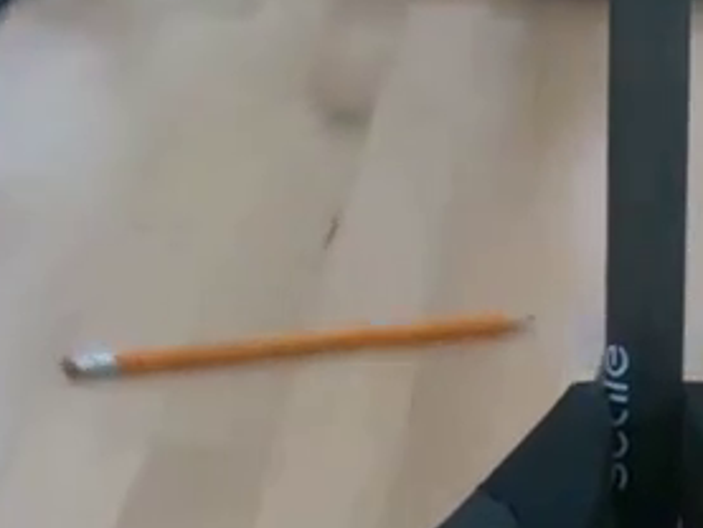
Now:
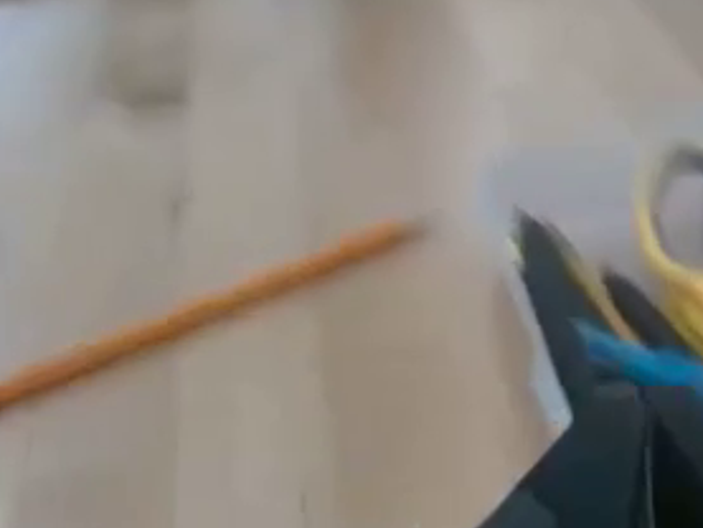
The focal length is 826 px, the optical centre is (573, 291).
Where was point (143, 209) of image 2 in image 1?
[307, 224]
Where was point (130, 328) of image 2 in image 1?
[268, 334]
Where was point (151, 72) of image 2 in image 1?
[349, 88]
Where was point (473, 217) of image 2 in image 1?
[565, 330]
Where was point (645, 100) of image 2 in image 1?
out of view
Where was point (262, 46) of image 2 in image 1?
[446, 94]
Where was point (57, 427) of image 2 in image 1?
[191, 403]
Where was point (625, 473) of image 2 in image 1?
on the gripper
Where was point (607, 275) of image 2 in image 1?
hidden
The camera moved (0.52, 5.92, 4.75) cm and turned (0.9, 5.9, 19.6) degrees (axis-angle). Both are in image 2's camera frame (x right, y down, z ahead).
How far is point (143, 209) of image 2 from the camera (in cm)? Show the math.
In image 1: (307, 224)
Lens distortion: small
With the camera's turn undone = (307, 224) rotated by (-0.9, -5.9, -19.6) degrees = (206, 346)
Disparity in y = 346 - 209 = 137 px
Pixels from centre = 346 - 291 = 55 px
Depth = (focal length * move down - pixels from centre * move ahead) / disparity = (826 * 5.92 - 55 * 4.75) / 137 = (4889.92 - 261.25) / 137 = 4628.67 / 137 = 33.8 cm
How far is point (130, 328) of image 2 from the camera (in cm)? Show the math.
In image 1: (268, 334)
Lens distortion: small
With the camera's turn undone = (268, 334) rotated by (-0.9, -5.9, -19.6) degrees = (205, 468)
Disparity in y = 468 - 328 = 140 px
Pixels from centre = 468 - 291 = 177 px
Depth = (focal length * move down - pixels from centre * move ahead) / disparity = (826 * 5.92 - 177 * 4.75) / 140 = (4889.92 - 840.75) / 140 = 4049.17 / 140 = 28.9 cm
